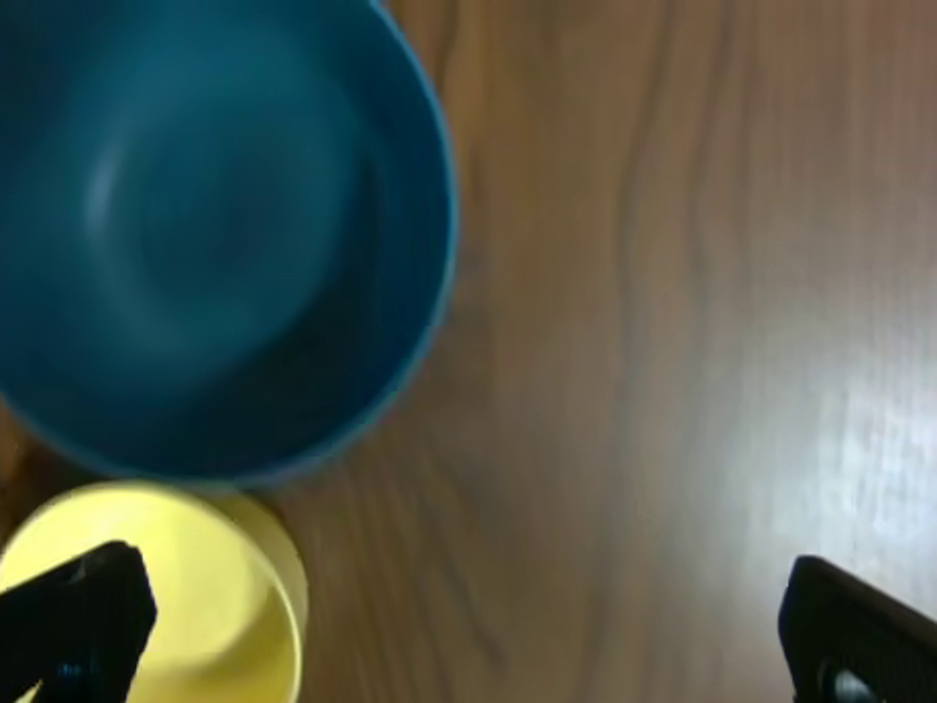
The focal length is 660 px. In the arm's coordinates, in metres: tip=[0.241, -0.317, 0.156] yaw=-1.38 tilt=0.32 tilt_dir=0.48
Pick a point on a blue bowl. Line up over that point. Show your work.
Blue bowl: at (184, 172)
Going straight down, the gripper lands at: (497, 401)
Offset right in the picture: about -0.120 m
Offset up in the picture: about 0.088 m
Picture right, in the arm's axes = (cos(yaw), sin(yaw)) = (cos(-1.38), sin(-1.38)) = (0.190, -0.982)
Picture up, in the arm's axes = (-sin(yaw), cos(yaw)) = (0.982, 0.190)
Move = offset right * picture right + offset up * picture up = -0.120 * (0.190, -0.982) + 0.088 * (0.982, 0.190) = (0.064, 0.135) m
New position = tip + move = (0.241, -0.317) + (0.064, 0.135) = (0.305, -0.182) m
Length of the move = sqrt(0.064^2 + 0.135^2) = 0.149 m
Lined up before the move (within 0.02 m)? 0.149 >= 0.02, so no
